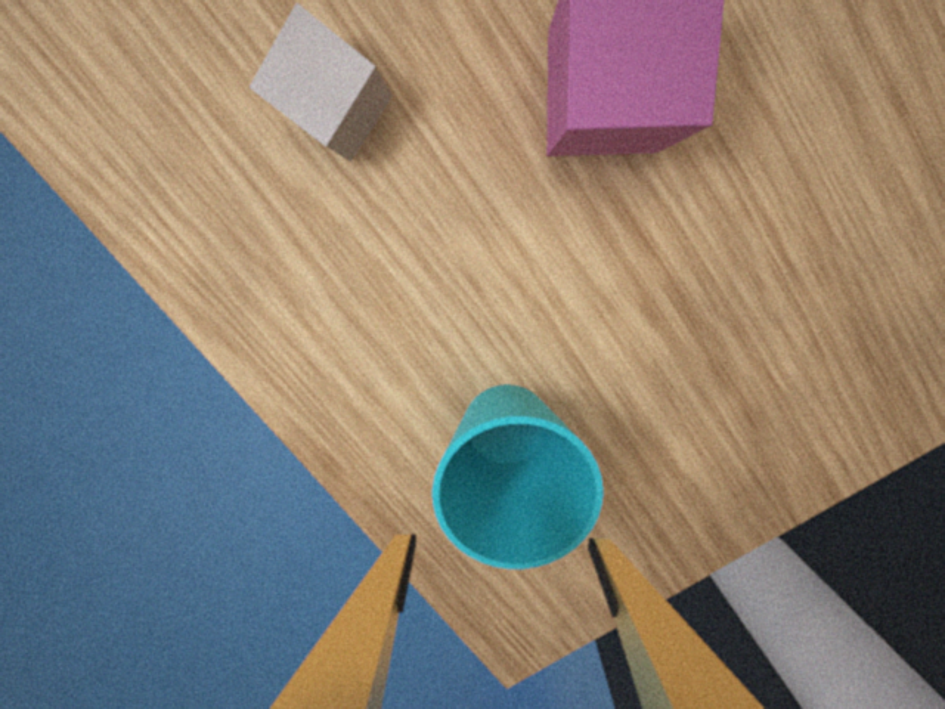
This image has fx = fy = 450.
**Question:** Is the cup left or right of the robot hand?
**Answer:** Right

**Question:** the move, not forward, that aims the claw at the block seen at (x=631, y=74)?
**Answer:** Right by 5.0 centimetres, then up by 15.4 centimetres

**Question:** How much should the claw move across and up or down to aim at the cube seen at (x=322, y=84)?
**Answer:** Left by 7.3 centimetres, then up by 15.6 centimetres

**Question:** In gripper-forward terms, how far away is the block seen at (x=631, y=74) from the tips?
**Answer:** Roughly 6.7 centimetres

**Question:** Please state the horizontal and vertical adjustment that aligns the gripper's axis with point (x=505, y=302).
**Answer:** Right by 0.8 centimetres, then up by 6.0 centimetres

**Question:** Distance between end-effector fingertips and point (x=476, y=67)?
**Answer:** Roughly 21.5 centimetres

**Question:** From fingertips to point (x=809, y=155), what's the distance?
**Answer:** Roughly 24.2 centimetres

